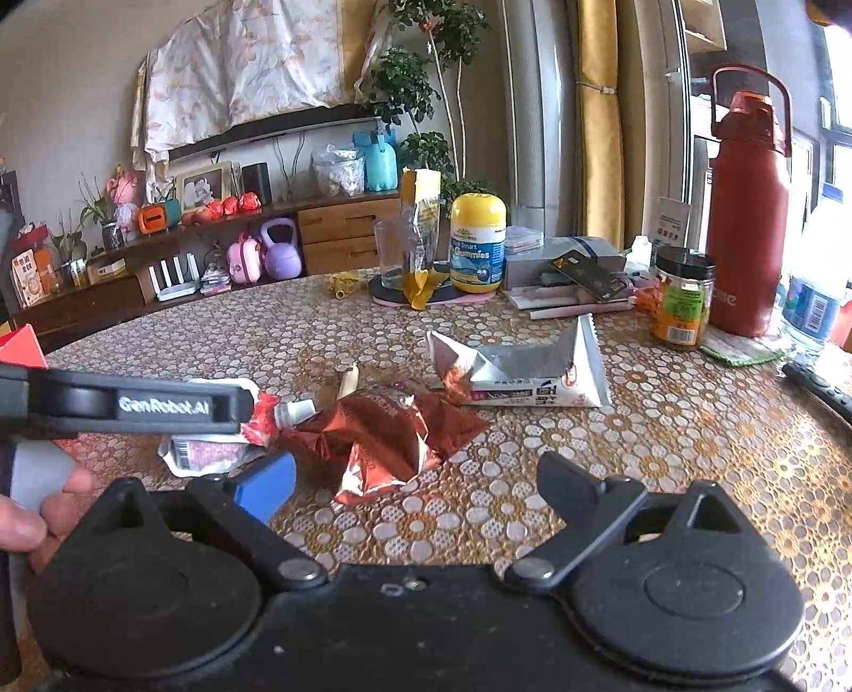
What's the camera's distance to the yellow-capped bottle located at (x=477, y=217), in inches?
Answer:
Roughly 15.3 in
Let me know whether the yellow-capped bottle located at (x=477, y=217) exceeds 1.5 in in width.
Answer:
Yes
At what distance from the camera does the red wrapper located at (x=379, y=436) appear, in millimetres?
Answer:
Roughly 202 mm
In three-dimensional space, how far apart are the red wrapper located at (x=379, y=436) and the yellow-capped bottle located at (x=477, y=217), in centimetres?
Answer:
Roughly 27.6 cm
